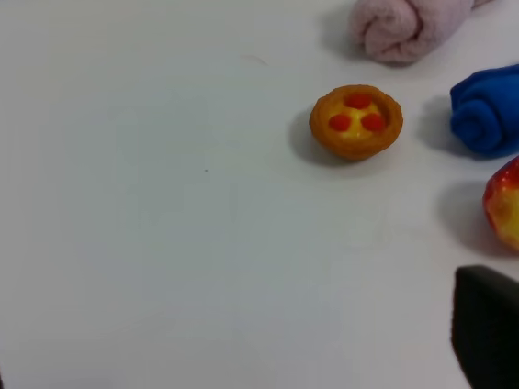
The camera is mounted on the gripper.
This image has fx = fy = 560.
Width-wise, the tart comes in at 2.8 inches.
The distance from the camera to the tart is 17.9 inches.
